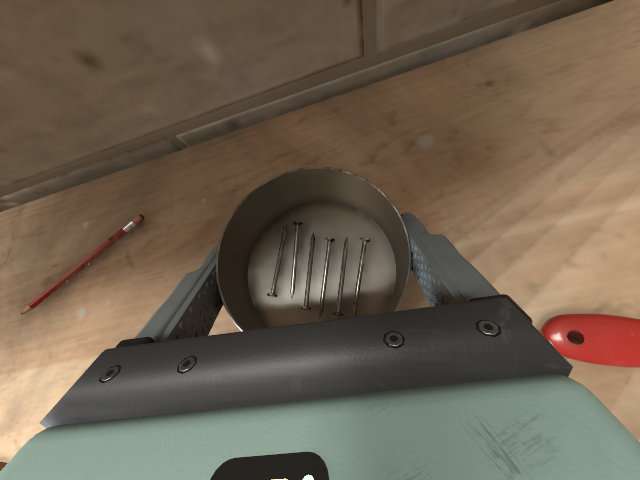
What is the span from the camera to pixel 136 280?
0.26 meters

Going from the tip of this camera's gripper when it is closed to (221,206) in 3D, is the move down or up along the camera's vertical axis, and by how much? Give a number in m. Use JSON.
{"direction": "up", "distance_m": 0.036}

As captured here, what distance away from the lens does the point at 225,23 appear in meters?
0.18

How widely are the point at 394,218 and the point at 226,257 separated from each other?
9.6 cm

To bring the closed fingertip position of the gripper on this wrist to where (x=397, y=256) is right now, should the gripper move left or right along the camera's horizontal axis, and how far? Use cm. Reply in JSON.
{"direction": "right", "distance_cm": 5.0}

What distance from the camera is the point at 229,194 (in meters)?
0.26

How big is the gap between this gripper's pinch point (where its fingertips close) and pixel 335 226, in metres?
0.03

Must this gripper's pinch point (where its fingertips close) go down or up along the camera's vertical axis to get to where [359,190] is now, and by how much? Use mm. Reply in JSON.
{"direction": "up", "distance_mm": 31}

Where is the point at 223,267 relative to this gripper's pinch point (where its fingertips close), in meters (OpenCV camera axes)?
(-0.049, 0.013, -0.018)

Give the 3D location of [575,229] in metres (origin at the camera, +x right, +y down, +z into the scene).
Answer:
(0.187, -0.008, 0.181)

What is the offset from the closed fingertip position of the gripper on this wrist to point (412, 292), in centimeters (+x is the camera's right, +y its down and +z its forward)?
(7.7, 4.0, 4.2)

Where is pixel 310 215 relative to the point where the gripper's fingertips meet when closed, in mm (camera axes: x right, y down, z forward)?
(-3, -19, 22)

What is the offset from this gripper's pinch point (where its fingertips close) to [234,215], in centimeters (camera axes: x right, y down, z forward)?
(-4.4, -1.6, -1.4)

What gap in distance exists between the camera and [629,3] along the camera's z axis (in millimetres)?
210

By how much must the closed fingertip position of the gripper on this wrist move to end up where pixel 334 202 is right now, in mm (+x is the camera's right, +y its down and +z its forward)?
(14, -28, 23)

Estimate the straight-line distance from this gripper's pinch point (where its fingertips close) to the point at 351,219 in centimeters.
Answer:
3.4

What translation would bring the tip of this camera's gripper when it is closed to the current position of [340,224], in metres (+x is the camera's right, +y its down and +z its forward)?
(0.018, -0.012, 0.017)

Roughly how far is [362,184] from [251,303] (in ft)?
0.33

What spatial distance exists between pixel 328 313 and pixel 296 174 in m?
0.09

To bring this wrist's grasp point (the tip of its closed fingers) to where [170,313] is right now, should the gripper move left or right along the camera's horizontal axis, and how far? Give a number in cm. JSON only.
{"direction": "left", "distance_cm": 5.6}
